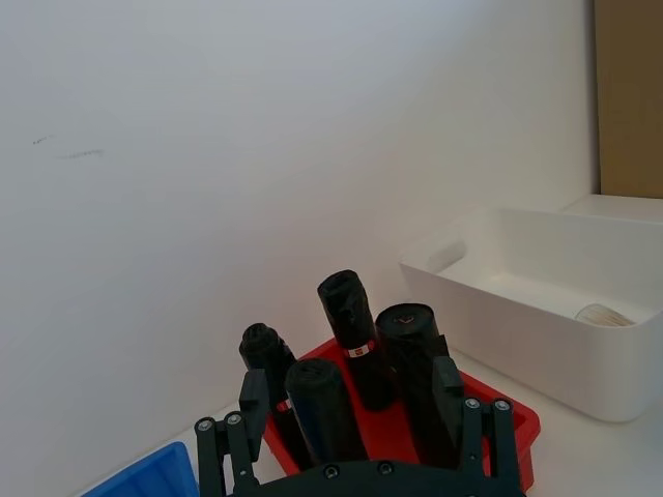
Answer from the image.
1. The spot at pixel x=231, y=343 is how far from the camera? Use cm.
The spot at pixel x=231, y=343 sits 51.4 cm from the camera.
2. Which one's further back, the spot at pixel x=106, y=440 or the spot at pixel x=494, y=27?
Comparing the spot at pixel x=106, y=440 with the spot at pixel x=494, y=27, the object at greater depth is the spot at pixel x=494, y=27.
3. Report the depth value at the spot at pixel x=271, y=60. Use cm.
Seen from the camera, the spot at pixel x=271, y=60 lies at a depth of 48.0 cm.
4. Can you measure the spot at pixel x=575, y=466 to the spot at pixel x=231, y=343? Use cm.
Straight-line distance, the spot at pixel x=575, y=466 to the spot at pixel x=231, y=343: 37.9 cm.
5. Compute the depth of the spot at pixel x=398, y=474 in camera coordinates. Use cm.
The spot at pixel x=398, y=474 sits 12.9 cm from the camera.
6. Which is farther out, the spot at pixel x=575, y=466 or the spot at pixel x=616, y=273?
Of the spot at pixel x=575, y=466 and the spot at pixel x=616, y=273, the more distant from the viewpoint is the spot at pixel x=616, y=273.
7. Straight-line distance, the spot at pixel x=398, y=474 to the spot at pixel x=271, y=60? Use cm.
From the spot at pixel x=398, y=474 to the spot at pixel x=271, y=60 it is 46.4 cm.
